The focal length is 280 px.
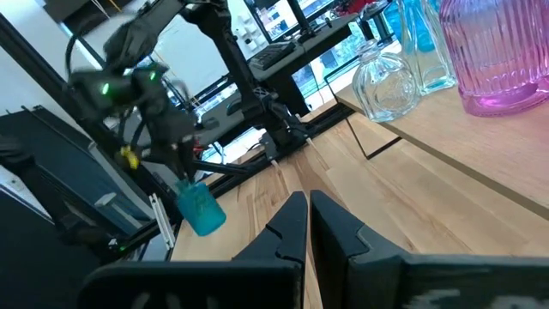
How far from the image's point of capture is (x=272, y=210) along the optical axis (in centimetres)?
57.1

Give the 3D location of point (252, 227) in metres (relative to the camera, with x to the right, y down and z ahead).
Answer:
(-0.054, 0.148, 0.561)

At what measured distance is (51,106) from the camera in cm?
299.2

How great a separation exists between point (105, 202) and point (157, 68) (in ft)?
5.27

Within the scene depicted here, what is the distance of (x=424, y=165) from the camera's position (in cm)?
44.0

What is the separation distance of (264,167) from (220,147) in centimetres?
40.7

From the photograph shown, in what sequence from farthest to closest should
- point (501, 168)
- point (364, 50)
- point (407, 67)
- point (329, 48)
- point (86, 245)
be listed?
point (329, 48)
point (86, 245)
point (364, 50)
point (407, 67)
point (501, 168)

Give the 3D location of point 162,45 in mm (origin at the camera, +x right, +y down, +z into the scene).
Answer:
(-1303, -1220, 3079)

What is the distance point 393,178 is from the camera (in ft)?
1.49

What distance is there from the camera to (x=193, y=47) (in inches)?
121.42

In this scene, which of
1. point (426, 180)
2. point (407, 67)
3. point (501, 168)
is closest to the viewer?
point (501, 168)

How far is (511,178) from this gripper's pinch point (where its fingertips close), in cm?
15.4

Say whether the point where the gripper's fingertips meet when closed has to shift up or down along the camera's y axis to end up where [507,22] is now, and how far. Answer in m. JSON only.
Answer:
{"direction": "up", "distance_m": 0.111}

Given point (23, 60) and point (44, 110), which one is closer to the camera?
point (23, 60)

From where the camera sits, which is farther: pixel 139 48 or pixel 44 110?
pixel 44 110

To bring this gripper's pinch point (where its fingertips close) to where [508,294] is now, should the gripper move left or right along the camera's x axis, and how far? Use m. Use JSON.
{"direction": "right", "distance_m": 0.019}

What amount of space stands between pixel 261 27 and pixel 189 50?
0.85 meters

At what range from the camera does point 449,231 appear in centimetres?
32.8

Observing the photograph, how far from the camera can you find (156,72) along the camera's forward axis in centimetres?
46.1

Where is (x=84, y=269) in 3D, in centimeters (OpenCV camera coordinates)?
(-57.4, 33.7, 81.0)

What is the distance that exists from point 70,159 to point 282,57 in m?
2.76

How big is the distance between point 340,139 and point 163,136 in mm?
388

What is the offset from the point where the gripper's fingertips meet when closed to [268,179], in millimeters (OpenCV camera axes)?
(-36, 43, 576)

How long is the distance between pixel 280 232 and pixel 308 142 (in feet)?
2.15

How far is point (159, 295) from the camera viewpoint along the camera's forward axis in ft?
0.12

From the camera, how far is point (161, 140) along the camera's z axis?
455 mm
